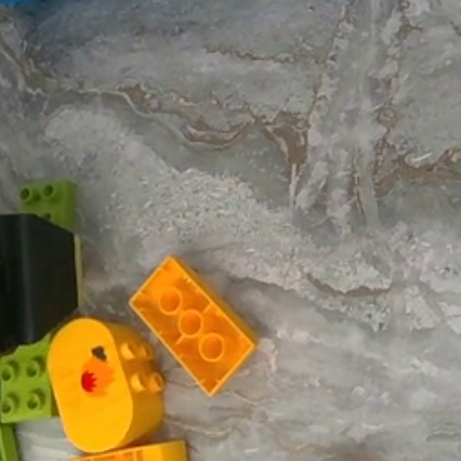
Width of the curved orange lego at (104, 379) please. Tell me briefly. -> Maybe 4.8 cm.
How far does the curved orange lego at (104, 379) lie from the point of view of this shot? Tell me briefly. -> The camera is 33.0 cm from the curved orange lego at (104, 379).
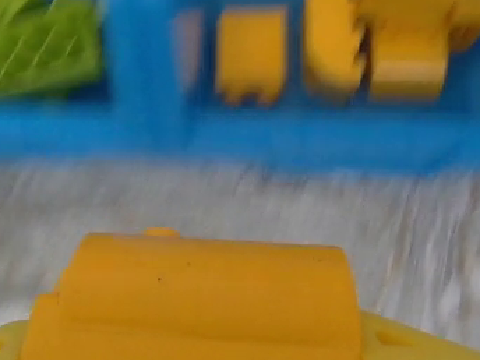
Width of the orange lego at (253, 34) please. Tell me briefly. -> Maybe 3.3 cm.
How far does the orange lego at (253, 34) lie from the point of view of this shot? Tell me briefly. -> The camera is 26.0 cm from the orange lego at (253, 34).
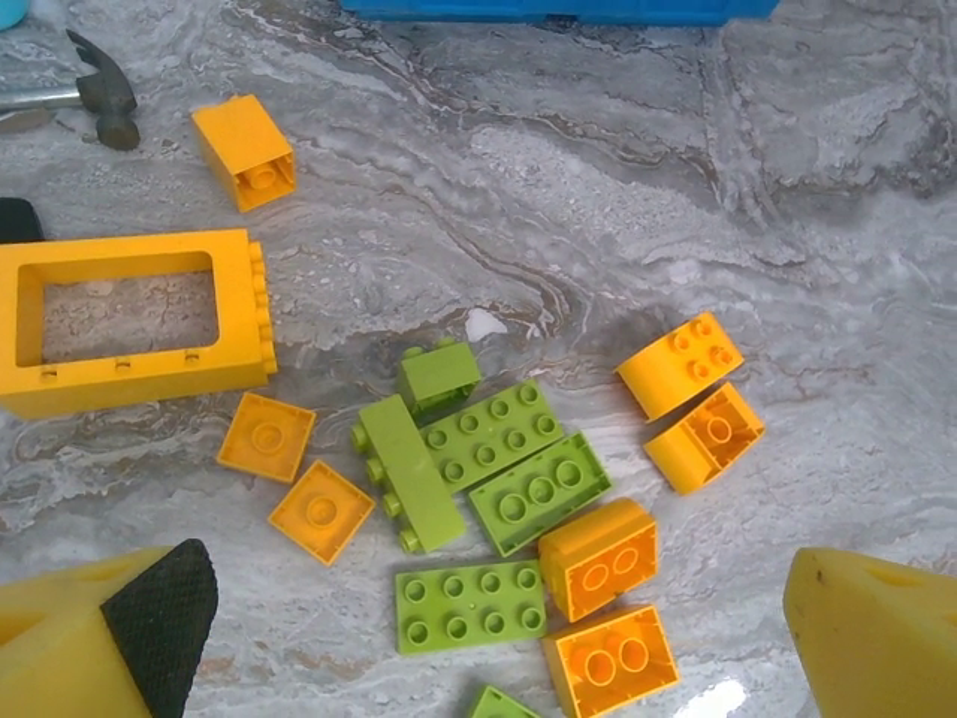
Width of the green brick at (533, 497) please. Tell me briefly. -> Maybe 3.2 cm.
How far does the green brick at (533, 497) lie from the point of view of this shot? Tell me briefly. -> The camera is 26.6 cm from the green brick at (533, 497).
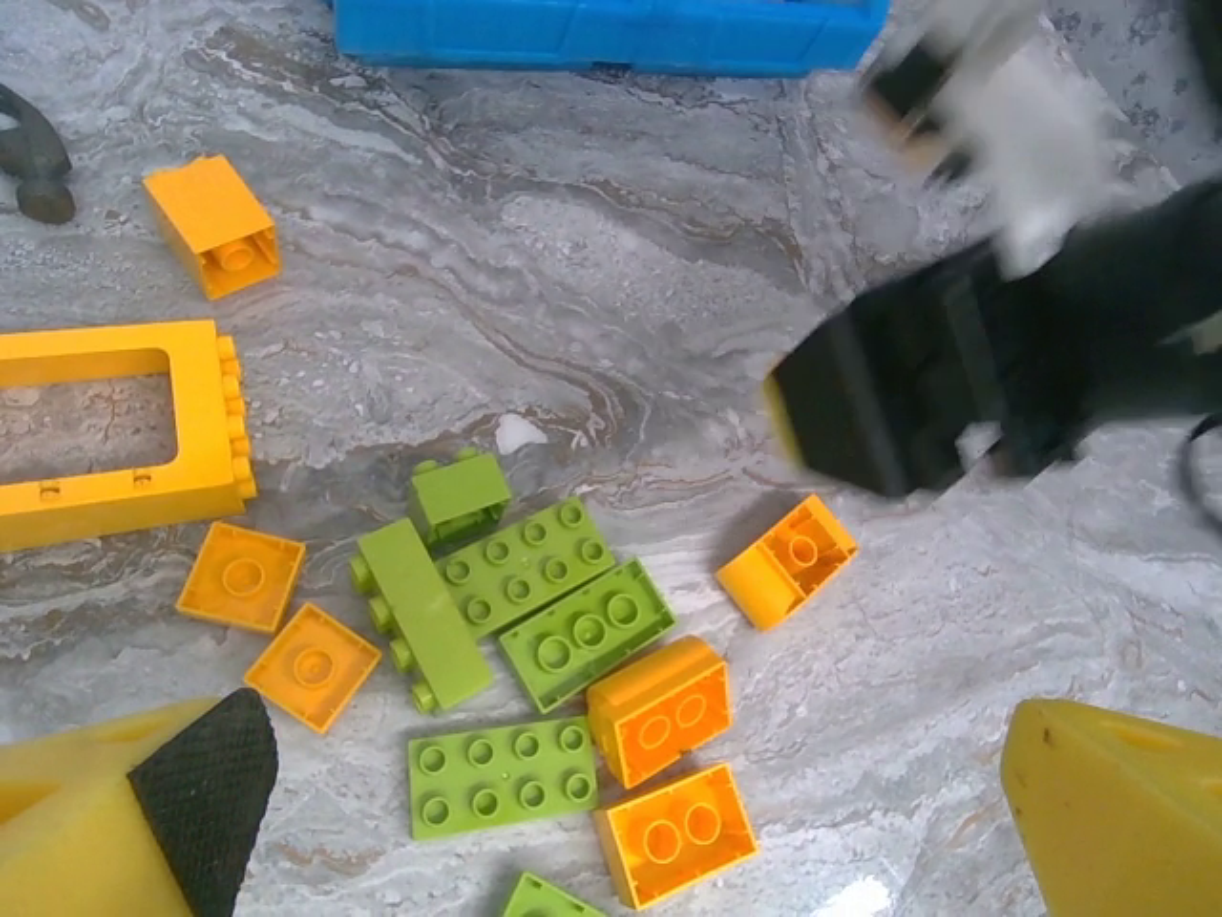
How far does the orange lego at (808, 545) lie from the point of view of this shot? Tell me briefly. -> The camera is 31.8 cm from the orange lego at (808, 545).
